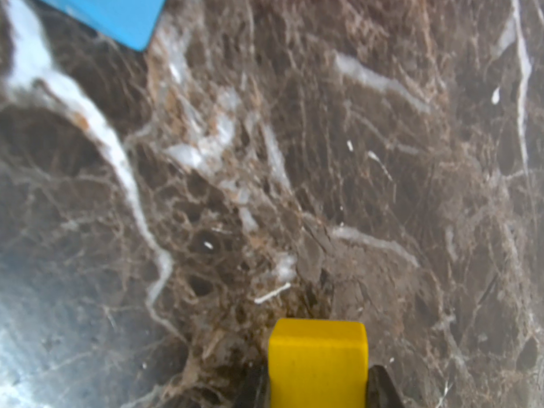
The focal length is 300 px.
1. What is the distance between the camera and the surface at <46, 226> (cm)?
Somewhere near 8.2 cm.
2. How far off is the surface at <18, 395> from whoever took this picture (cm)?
Close to 8.3 cm.
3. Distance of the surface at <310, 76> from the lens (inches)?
The depth is 3.8 in.
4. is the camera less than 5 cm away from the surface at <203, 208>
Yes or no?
No.
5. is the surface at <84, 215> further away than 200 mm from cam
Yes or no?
No.
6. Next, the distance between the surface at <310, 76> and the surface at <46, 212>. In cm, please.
About 8.0 cm apart.
